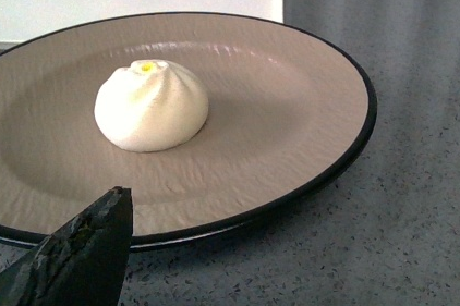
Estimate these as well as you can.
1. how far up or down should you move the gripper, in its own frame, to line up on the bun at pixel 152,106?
down by 3.7 cm
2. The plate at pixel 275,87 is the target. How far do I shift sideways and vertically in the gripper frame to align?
left by 0.2 cm, down by 5.8 cm
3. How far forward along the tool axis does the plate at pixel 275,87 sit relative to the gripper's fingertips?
approx. 16.5 cm
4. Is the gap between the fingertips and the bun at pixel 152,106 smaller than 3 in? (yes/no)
no
